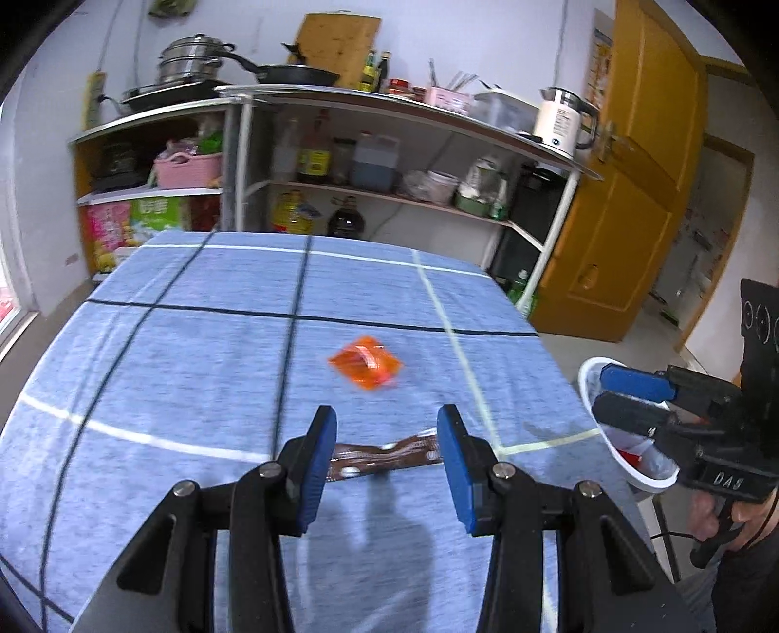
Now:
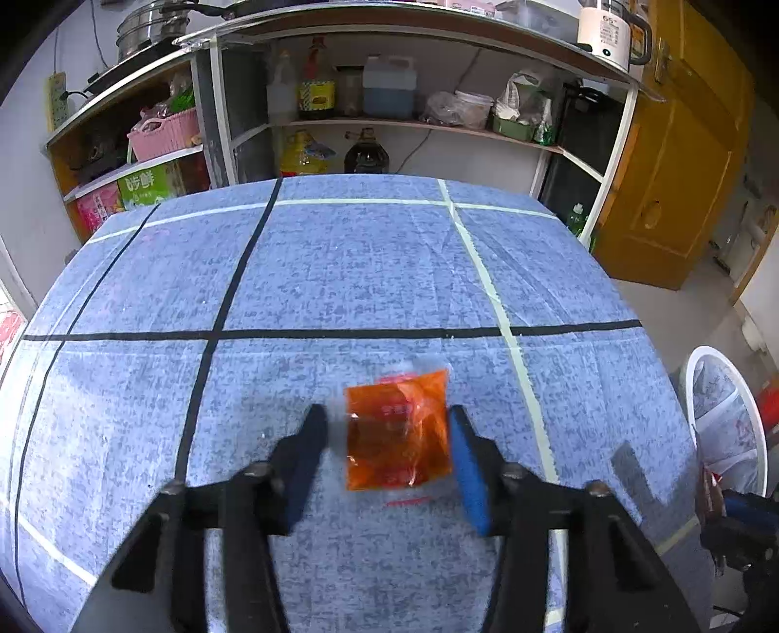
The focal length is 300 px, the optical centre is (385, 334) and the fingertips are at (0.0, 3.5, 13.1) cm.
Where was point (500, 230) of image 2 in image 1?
[449, 283]
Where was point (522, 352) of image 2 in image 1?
[458, 339]
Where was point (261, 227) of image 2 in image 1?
[305, 265]
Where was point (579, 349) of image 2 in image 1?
[491, 342]
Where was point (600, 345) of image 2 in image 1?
[504, 341]
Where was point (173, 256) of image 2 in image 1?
[245, 272]
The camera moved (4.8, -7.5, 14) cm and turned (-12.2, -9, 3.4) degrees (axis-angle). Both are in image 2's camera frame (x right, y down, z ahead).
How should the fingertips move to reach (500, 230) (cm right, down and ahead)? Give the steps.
Match in image 1: (449, 283)
Lens distortion: too large to triangulate
Depth by eye ~ 23.8 cm
Right of the camera ~ 10.1 cm
Down from the camera ~ -9.1 cm
Offset = (right, down, depth) - fingertips = (10.1, -9.1, 23.8) - (0.0, 3.5, 13.1) = (10.1, -12.6, 10.7) cm
Would closing now pinch that exact spot? no
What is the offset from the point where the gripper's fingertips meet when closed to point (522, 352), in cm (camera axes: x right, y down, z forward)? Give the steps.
Match in image 1: (458, 339)
Lens distortion: small
Without the rotation = (458, 339) rotated by (12.2, 9, -3.4) degrees = (511, 267)
Parallax in y = 267 - 352 = -85 px
Pixels from centre = 267 - 334 = -67 px
Depth = (focal length * move down - pixels from centre * move ahead) / parallax = (300 * (-7.5) - (-67) * 14) / (-85) = (-2250 - (-938)) / (-85) = -1312 / (-85) = 15.4 cm
Right of the camera ~ 7.6 cm
Down from the camera ~ 1.0 cm
Offset = (right, down, depth) - fingertips = (7.6, 1.0, 15.4) - (0.0, 3.5, 13.1) = (7.6, -2.5, 2.3) cm
Would closing now pinch that exact spot? no
